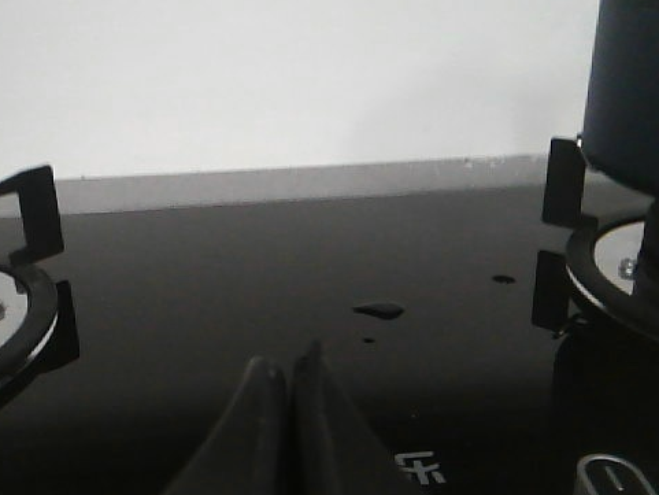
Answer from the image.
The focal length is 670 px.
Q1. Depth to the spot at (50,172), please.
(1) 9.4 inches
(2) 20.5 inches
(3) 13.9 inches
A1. 3

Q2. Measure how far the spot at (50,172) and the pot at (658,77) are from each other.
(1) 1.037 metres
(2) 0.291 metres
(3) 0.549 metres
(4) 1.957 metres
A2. 2

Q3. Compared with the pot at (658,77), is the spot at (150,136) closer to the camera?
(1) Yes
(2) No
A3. 2

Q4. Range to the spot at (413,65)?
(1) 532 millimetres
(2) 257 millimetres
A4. 1

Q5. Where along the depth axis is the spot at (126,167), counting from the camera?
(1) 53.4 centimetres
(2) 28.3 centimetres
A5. 1

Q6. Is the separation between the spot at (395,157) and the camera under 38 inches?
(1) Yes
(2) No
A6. 1

